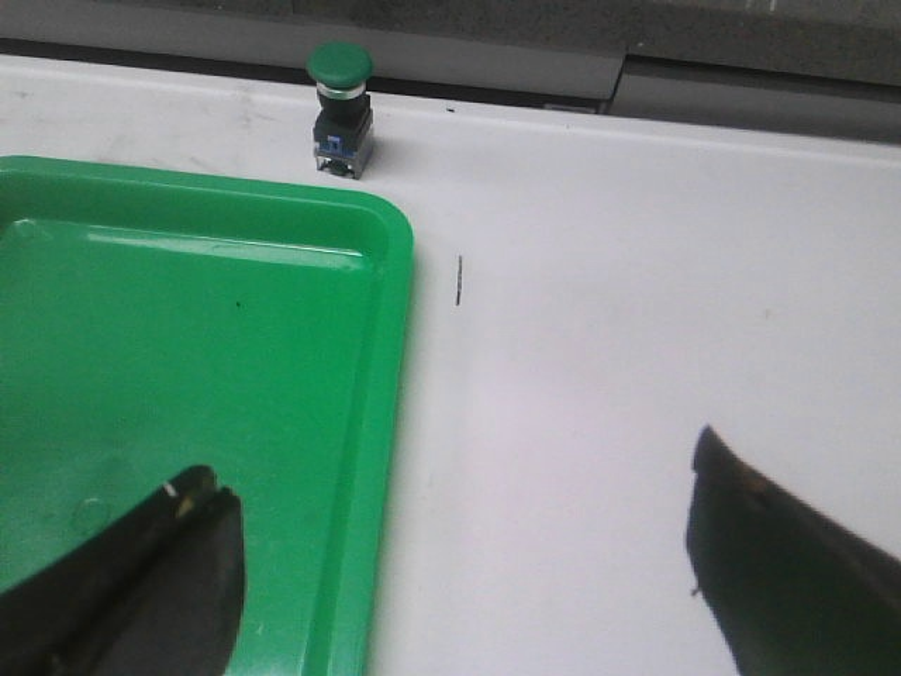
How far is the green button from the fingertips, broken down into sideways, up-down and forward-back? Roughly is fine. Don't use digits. seven centimetres to the left, seven centimetres up, thirty-three centimetres forward
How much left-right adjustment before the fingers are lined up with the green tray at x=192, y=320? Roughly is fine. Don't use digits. fourteen centimetres to the left
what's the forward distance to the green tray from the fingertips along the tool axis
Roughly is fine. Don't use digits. twenty-six centimetres
